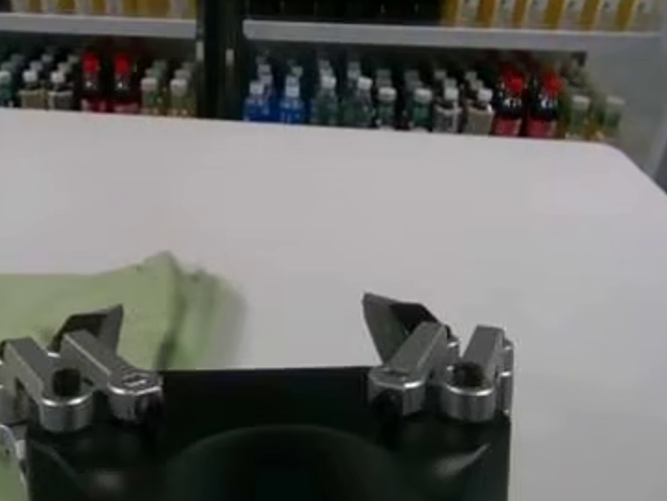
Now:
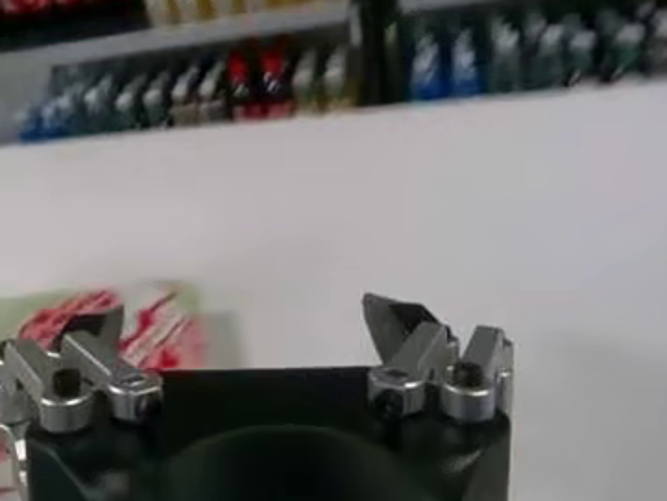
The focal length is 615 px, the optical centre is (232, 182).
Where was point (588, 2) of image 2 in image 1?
[396, 62]
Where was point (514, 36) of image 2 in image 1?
[334, 79]
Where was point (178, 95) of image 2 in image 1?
[28, 79]
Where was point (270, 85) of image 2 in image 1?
[119, 85]
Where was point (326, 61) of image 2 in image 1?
[173, 72]
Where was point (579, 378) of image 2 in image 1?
[259, 326]
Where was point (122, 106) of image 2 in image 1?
out of view
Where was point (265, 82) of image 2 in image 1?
[114, 81]
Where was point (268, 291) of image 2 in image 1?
[52, 249]
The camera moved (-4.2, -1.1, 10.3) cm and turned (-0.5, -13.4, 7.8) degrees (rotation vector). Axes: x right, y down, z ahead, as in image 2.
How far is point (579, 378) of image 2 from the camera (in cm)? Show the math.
Match in image 1: (259, 326)
Lens distortion: small
Without the rotation = (259, 326) rotated by (0.5, 13.4, -7.8) degrees = (427, 311)
Parallax in x = 427 − 579 = -152 px
Pixels from centre = 427 − 232 = 195 px
Depth = (focal length × move right − pixels from centre × move ahead) ÷ parallax = (615 × (-4.2) − 195 × 10.3) ÷ (-152) = (-2583 − 2008.5) ÷ (-152) = -4591.5 ÷ (-152) = 30.2 cm
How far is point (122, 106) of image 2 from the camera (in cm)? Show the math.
Match in image 1: out of view, so can't triangulate
Estimated depth ≈ 148.2 cm
